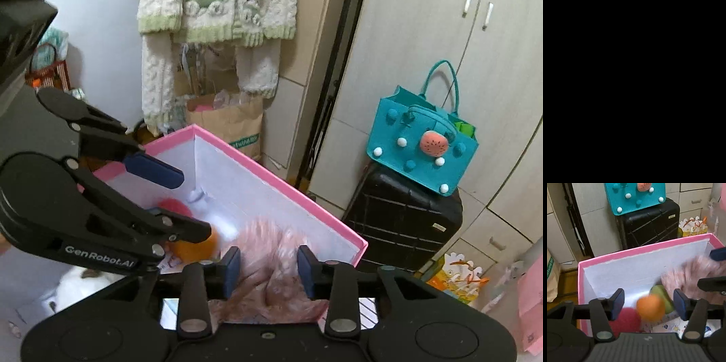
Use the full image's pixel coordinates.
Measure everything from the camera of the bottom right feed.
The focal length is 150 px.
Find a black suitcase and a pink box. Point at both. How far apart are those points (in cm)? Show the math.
Black suitcase: at (649, 225), depth ~ 78.7 cm
Pink box: at (625, 254), depth ~ 19.8 cm
Offset across the image ~ 16.7 cm
Depth offset = 78.7 - 19.8 = 58.9 cm
Total distance = sqrt(offset across the image**2 + depth offset**2) = sqrt(16.7**2 + 58.9**2) = 61.2 cm
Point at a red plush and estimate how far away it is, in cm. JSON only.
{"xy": [628, 318], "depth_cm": 20.6}
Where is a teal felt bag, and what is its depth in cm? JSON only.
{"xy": [635, 190], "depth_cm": 66.4}
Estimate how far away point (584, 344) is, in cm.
4.9
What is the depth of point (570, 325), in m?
0.061
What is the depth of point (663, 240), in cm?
90.6
